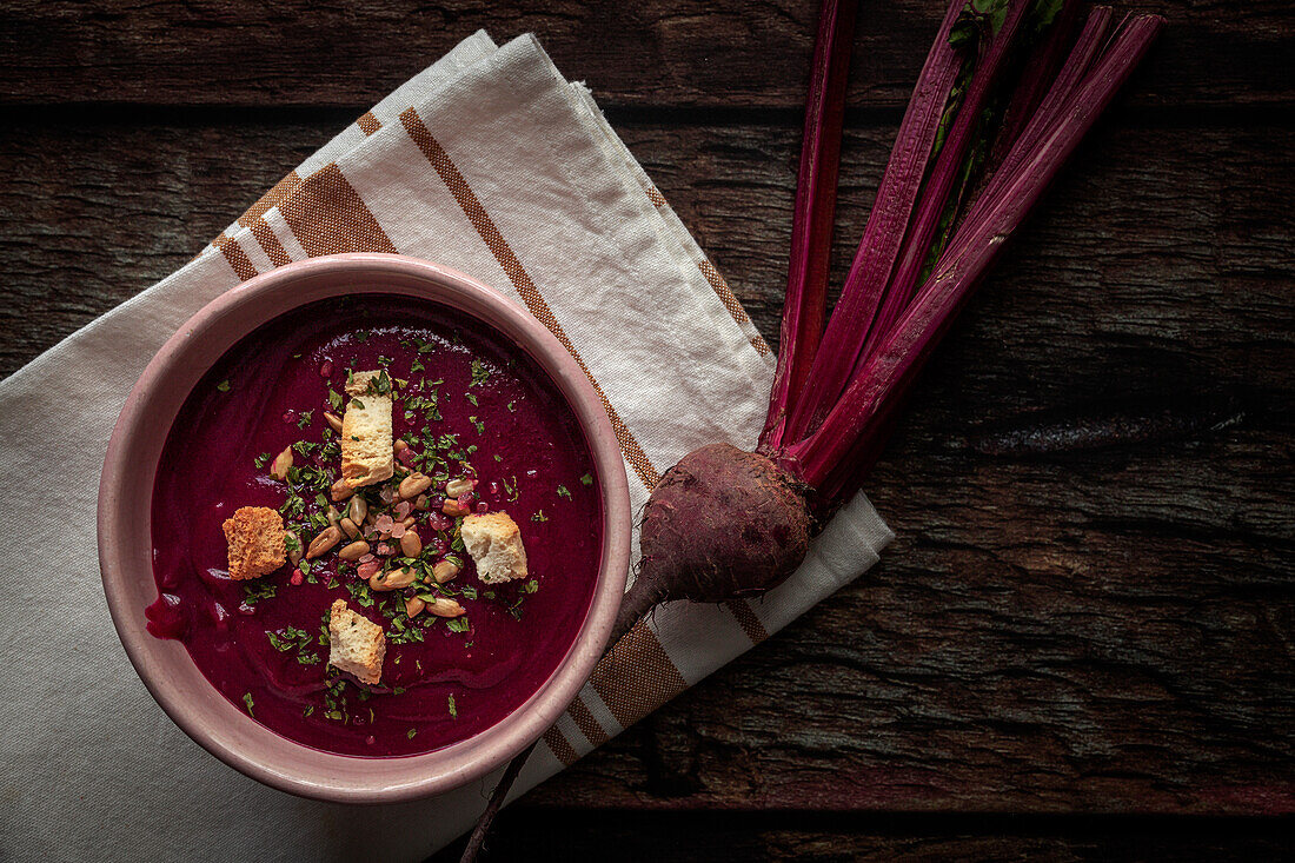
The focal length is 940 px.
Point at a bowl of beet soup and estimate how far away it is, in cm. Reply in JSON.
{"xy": [363, 526], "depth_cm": 25.9}
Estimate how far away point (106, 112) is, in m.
0.310
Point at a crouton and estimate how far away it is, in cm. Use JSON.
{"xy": [366, 429], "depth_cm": 25.2}
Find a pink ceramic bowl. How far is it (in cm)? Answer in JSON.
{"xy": [138, 538], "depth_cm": 25.1}
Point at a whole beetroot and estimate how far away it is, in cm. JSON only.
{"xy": [717, 531], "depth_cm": 27.4}
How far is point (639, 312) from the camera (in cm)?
29.9
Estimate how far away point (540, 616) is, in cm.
26.1
